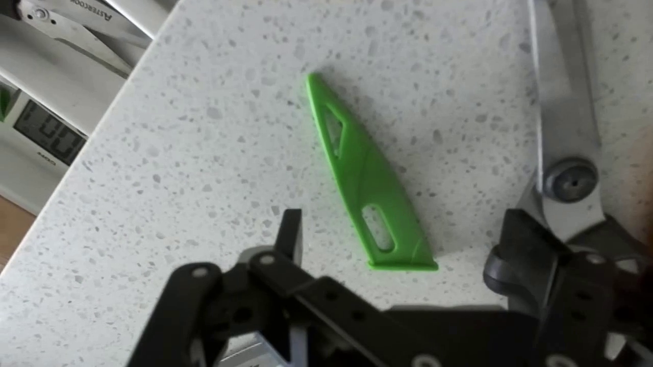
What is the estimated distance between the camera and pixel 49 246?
0.595ft

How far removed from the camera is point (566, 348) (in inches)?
2.84

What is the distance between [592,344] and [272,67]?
122mm

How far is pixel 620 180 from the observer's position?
0.157 m

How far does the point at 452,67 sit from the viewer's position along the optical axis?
0.447ft

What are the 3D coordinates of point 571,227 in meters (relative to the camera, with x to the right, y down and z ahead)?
(0.100, 0.017, 0.155)

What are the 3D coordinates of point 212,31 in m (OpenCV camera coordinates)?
(-0.041, -0.054, 0.132)

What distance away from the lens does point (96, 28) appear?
0.261 meters

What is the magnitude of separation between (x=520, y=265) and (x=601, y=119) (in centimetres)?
6.5

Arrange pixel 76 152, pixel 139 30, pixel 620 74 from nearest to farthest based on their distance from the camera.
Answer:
pixel 620 74, pixel 139 30, pixel 76 152

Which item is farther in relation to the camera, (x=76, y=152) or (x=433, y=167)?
(x=76, y=152)

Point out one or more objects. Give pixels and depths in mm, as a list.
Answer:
- green blade cover (370, 176): 154 mm
- scissors (569, 122): 137 mm

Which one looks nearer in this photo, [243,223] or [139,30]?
[243,223]

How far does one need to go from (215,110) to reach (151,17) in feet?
0.485

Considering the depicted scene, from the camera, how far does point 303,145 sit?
15.2cm

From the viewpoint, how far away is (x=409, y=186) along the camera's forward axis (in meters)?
0.161

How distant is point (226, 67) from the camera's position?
13.8 centimetres

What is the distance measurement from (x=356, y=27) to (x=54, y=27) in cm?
24.8
